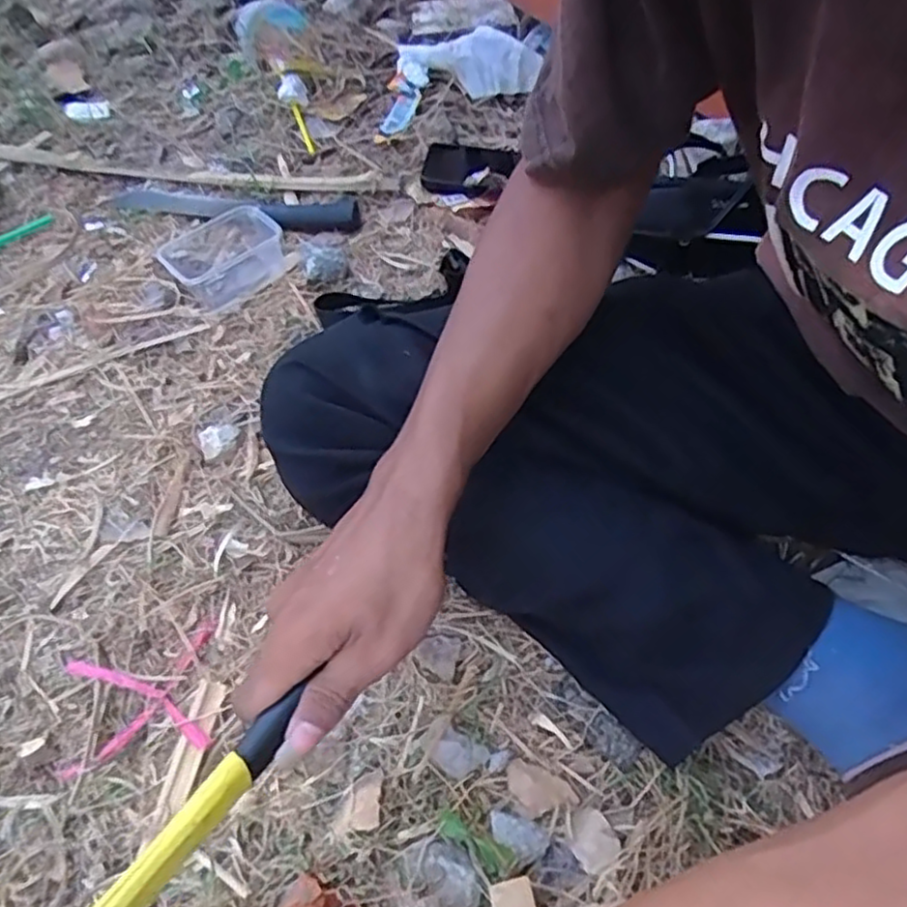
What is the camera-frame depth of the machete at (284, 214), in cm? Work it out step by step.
Edge pixels: (115, 207), (360, 216)
Physical size across the view ~ 26.6 cm
Size in pixels = sqrt((360 - 115)**2 + (216 - 207)**2) = 245 px
Focal length ~ 700 px
Depth = focal length * physical size / size in pixels = 700 * 26.6 / 245 = 76.0 cm
